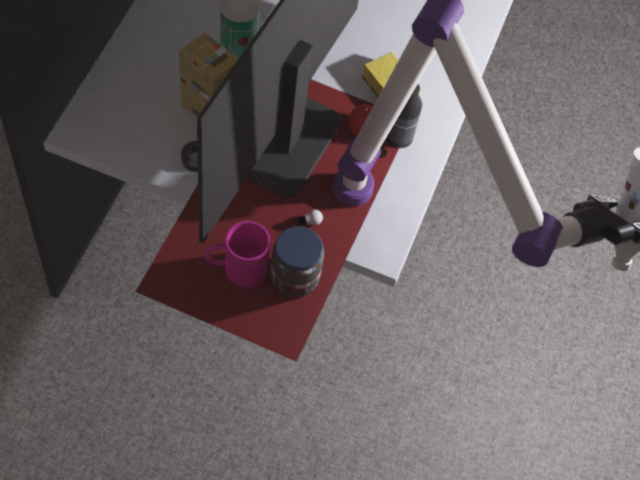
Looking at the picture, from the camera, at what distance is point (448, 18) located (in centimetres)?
164.0

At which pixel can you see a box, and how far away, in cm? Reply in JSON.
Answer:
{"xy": [202, 71], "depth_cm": 205.5}

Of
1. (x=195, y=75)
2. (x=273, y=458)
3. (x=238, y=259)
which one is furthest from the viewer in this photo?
(x=273, y=458)

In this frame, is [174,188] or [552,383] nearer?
[174,188]

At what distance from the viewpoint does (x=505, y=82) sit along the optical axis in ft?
10.50

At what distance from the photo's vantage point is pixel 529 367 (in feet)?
9.14

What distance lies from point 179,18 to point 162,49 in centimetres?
8.6

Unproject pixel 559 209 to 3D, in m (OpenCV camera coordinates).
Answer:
(0.632, -0.081, 3.012)

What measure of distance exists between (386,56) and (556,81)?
109.5cm

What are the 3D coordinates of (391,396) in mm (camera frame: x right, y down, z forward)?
(170, 373, 2718)

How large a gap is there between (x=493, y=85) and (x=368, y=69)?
1027mm

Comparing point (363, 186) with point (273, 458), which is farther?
point (273, 458)

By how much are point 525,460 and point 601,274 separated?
0.56 metres

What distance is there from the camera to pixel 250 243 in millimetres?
2046

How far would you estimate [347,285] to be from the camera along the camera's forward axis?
2.85 meters

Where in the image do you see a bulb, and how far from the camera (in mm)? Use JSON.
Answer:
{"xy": [310, 218], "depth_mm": 2091}

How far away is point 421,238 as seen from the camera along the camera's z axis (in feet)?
9.63

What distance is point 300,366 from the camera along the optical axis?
8.974ft

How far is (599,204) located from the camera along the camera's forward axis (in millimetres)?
1787
